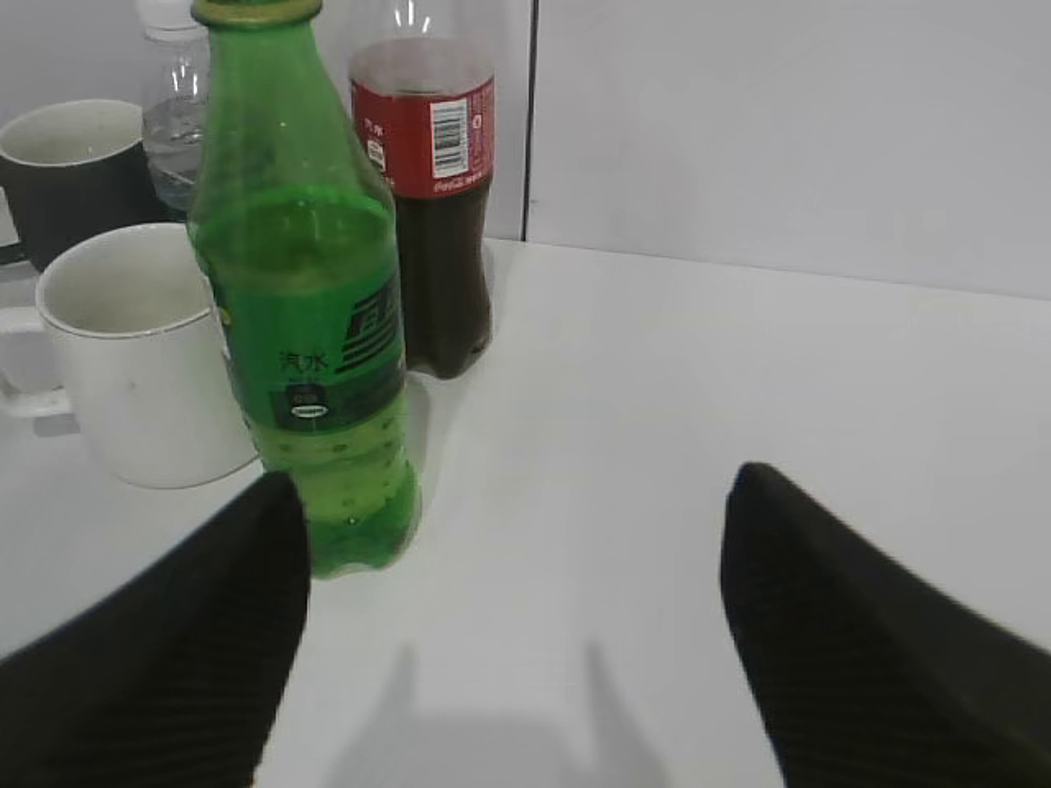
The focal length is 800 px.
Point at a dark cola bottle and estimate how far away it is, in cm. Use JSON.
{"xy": [431, 197], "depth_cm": 31.9}
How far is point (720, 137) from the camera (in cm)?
41.3
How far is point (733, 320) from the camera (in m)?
0.417
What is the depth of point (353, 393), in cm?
23.0
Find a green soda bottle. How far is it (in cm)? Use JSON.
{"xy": [304, 329], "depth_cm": 20.9}
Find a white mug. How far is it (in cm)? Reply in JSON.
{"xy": [138, 352], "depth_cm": 28.2}
